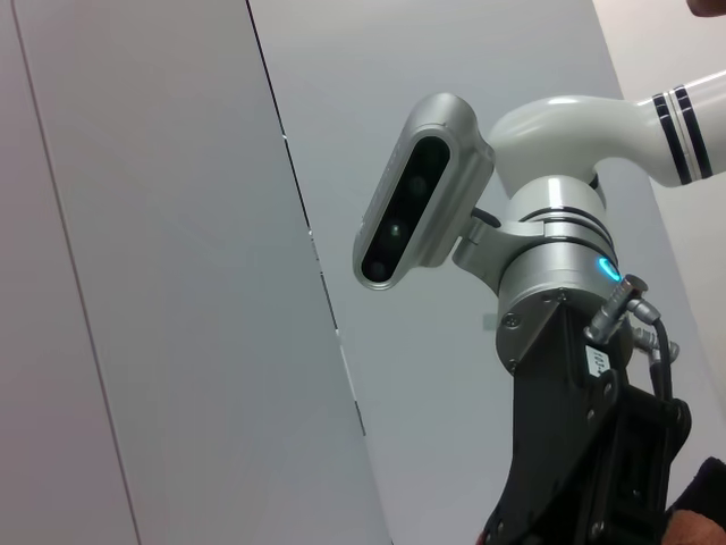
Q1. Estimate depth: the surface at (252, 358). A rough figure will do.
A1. Approximately 29 inches.

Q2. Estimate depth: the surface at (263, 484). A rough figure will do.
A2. Approximately 27 inches.

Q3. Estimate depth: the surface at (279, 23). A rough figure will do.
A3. Approximately 37 inches.

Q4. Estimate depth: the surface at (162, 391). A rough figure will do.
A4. Approximately 23 inches.

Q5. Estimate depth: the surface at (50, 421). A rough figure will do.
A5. Approximately 19 inches.

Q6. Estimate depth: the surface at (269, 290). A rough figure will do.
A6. Approximately 32 inches.

